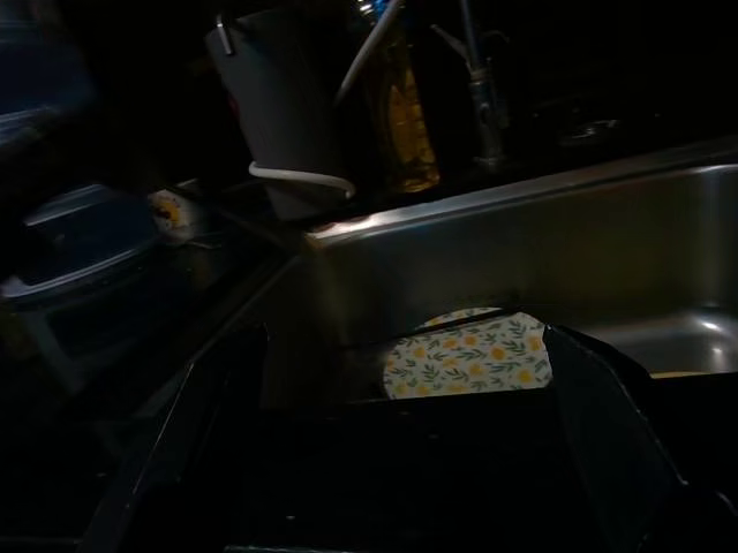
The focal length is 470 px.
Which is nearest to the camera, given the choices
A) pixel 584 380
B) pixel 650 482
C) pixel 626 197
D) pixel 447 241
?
pixel 650 482

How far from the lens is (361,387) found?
0.57 meters

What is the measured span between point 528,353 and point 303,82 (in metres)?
0.40

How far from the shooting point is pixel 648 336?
501 mm

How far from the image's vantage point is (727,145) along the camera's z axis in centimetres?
44.8

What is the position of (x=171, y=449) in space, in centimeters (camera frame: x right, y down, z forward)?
(-2.8, 2.6, 6.8)

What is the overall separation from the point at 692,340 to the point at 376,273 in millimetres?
349

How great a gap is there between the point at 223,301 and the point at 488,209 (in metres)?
0.30

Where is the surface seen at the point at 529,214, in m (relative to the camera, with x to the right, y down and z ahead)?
(0.183, -0.060, 0.516)

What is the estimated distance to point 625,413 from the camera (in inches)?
3.00

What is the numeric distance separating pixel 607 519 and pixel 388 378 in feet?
1.50

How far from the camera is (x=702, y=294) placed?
0.47m

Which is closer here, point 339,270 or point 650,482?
point 650,482

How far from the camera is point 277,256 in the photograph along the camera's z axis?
55.6 cm

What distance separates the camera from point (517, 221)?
524 mm

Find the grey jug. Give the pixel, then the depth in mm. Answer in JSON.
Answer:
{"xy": [288, 104], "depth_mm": 554}

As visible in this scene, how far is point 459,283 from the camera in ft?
1.89

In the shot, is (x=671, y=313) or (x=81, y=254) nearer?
(x=671, y=313)
